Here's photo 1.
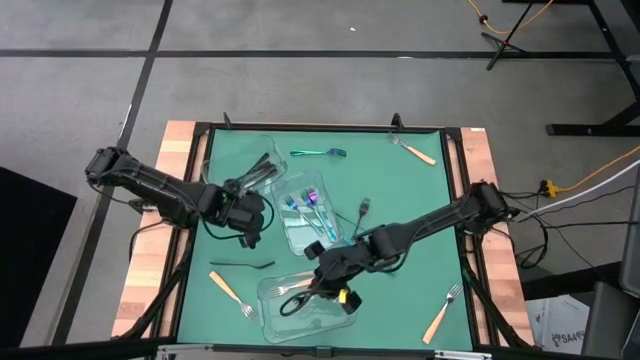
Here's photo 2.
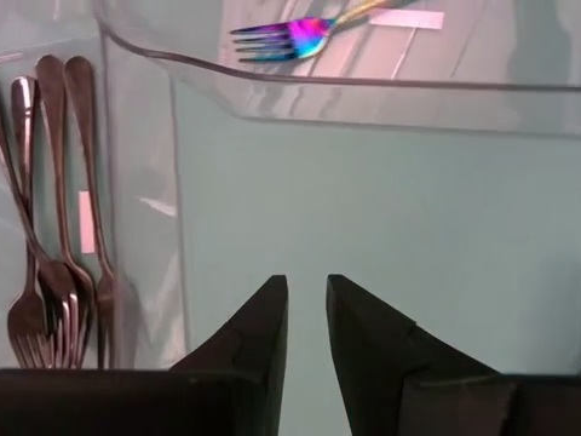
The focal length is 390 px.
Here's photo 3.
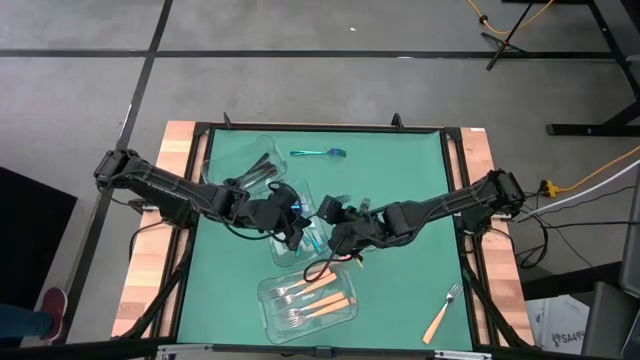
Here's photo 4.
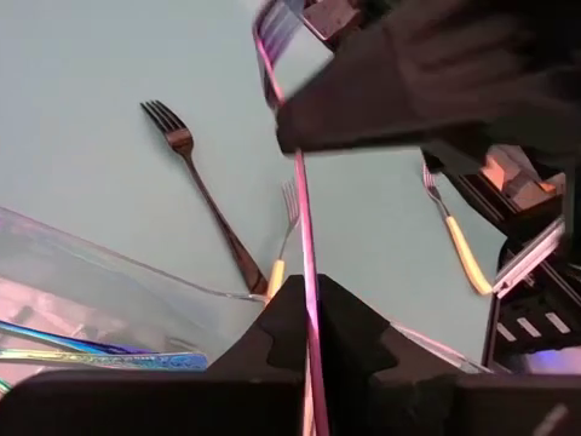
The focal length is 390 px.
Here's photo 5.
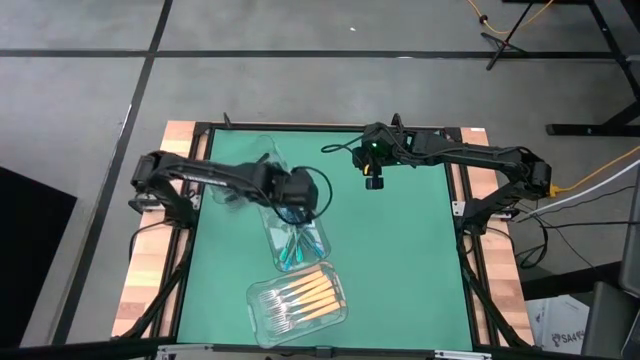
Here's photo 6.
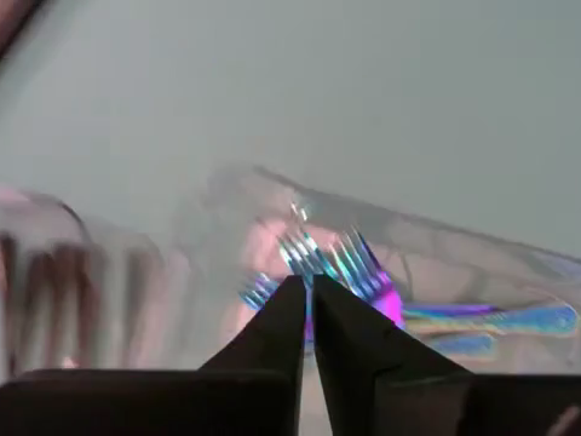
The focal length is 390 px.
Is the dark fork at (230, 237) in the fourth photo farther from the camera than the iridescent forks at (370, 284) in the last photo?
Yes.
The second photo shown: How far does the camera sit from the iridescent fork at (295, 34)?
~22.5 cm.
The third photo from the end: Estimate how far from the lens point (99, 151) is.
~31.7 cm.
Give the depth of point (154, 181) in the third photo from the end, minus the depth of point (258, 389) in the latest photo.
30.0 cm.
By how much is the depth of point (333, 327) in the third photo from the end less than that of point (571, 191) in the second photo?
13.3 cm.
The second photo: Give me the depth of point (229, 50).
~23.4 cm.
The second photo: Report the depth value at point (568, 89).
~21.1 cm.
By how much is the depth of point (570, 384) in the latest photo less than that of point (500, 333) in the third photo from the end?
68.0 cm.
